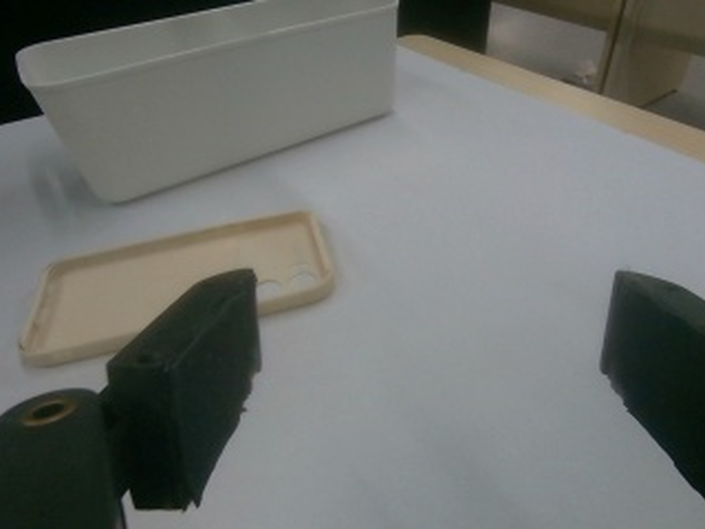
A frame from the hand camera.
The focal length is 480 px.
Query: Would you say the case located at (x=164, y=283) lies more than 10 centimeters from where the camera is?
Result: Yep.
Query: 120 centimeters: is point (x=666, y=67) farther than that from the camera?
Result: Yep.
Query: Give me the range from the camera to point (x=338, y=199).
Result: Around 34.9 centimeters.
Query: Depth reading at point (x=305, y=267)?
Result: Around 29.8 centimeters.
Query: Estimate the distance from the camera to point (x=327, y=210).
Result: Around 34.1 centimeters.
